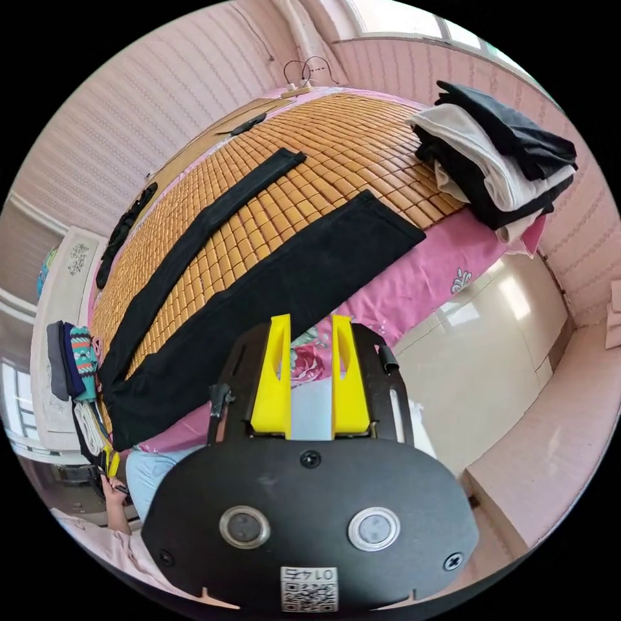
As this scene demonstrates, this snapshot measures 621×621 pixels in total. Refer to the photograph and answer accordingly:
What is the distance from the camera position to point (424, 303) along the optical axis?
20.4cm

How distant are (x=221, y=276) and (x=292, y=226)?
14.1 cm

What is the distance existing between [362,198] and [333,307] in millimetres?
165

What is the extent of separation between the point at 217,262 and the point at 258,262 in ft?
0.309

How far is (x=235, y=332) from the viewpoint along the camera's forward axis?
0.236 meters

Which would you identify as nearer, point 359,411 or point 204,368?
point 359,411

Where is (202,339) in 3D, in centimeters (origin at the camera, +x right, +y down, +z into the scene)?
(-16.7, 3.3, 24.7)

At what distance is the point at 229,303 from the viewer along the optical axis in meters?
0.248

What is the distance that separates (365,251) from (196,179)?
26.21 inches

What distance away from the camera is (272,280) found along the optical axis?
23.8 centimetres

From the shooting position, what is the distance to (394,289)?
201 mm

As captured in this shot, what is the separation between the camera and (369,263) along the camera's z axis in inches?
8.14

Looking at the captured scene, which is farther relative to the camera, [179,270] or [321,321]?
[179,270]

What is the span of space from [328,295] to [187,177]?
80.1cm

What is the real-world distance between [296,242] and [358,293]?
0.365 ft

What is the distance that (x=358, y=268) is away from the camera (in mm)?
210

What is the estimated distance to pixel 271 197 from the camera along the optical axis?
0.940 ft

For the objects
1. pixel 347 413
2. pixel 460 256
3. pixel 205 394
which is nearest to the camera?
pixel 347 413

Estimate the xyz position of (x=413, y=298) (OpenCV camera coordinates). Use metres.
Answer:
(0.126, -0.023, 0.201)

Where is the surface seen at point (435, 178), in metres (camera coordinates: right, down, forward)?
(0.204, -0.226, 0.202)

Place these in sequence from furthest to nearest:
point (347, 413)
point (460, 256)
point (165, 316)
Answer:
point (165, 316) > point (460, 256) > point (347, 413)

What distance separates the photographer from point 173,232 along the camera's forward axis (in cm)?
39.3
